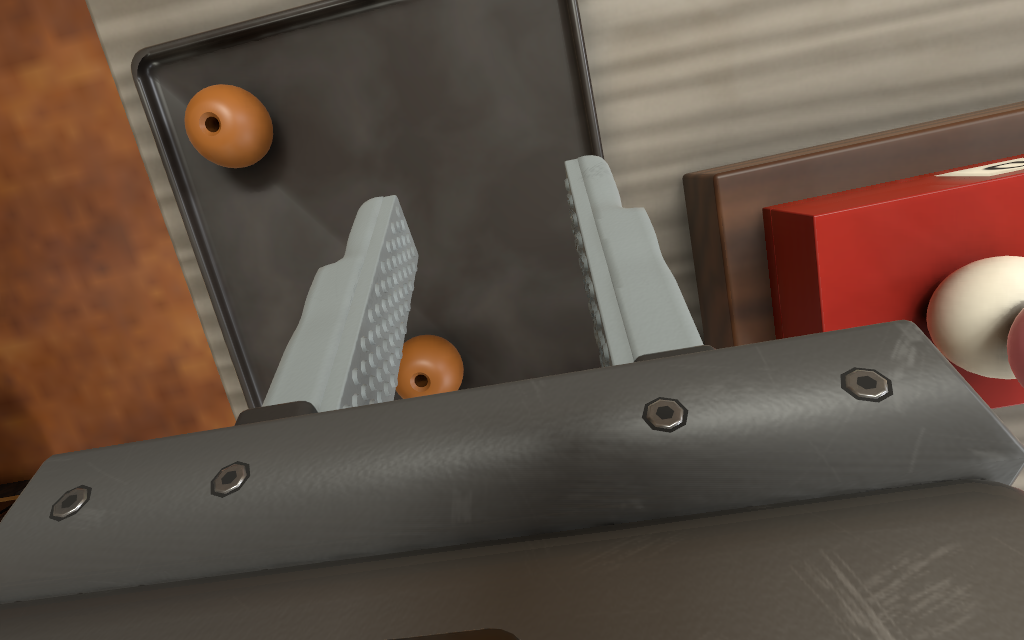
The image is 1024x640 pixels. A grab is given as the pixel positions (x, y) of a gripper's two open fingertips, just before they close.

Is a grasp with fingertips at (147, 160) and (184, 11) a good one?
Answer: No

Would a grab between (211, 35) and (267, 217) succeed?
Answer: Yes

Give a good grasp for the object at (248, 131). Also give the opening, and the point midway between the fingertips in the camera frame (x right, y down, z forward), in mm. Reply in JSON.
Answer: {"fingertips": [[239, 192], [247, 62]], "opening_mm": 54, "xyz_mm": [-115, -82, 240]}

